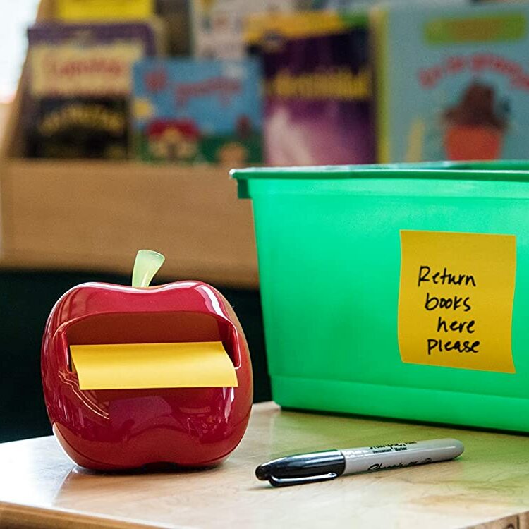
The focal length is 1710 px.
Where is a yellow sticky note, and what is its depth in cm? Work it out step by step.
Pixel: (153, 365)
Edge pixels: (73, 364), (233, 368)
Apparent span = √((233 − 73)² + (368 − 364)²) = 160 px
Real span ≈ 7.7 cm
Depth = focal length × real span / apparent span = 1710 × 7.7 / 160 = 82.3 cm
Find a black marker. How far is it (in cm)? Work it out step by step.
Pixel: (355, 461)
Edge pixels: (255, 474), (463, 446)
Apparent span = √((463 − 255)² + (474 − 446)²) = 210 px
Real span ≈ 9.9 cm
Depth = focal length × real span / apparent span = 1710 × 9.9 / 210 = 80.6 cm
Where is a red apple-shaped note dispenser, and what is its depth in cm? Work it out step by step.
Pixel: (145, 373)
Edge pixels: (41, 350), (251, 398)
Apparent span = √((251 − 41)² + (398 − 350)²) = 215 px
Real span ≈ 10.3 cm
Depth = focal length × real span / apparent span = 1710 × 10.3 / 215 = 81.9 cm
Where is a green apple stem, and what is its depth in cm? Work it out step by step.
Pixel: (146, 266)
Edge pixels: (136, 286), (154, 251)
Apparent span = √((154 − 136)² + (286 − 251)²) = 39 px
Real span ≈ 1.9 cm
Depth = focal length × real span / apparent span = 1710 × 1.9 / 39 = 83.3 cm
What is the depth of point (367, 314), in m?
0.94
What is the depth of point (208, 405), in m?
0.81
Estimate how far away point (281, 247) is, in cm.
96.8
